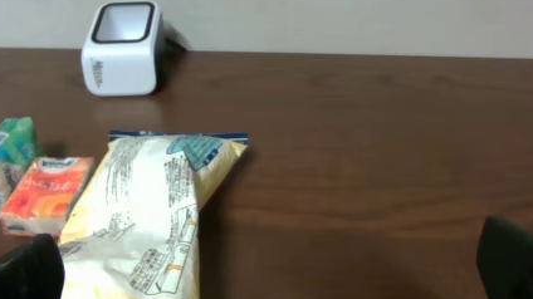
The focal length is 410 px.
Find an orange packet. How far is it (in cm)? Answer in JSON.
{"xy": [33, 211], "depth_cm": 30.3}
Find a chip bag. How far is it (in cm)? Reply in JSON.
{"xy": [128, 238], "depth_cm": 26.2}
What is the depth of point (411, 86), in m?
0.515
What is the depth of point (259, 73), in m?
0.557
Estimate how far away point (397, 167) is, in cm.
37.8
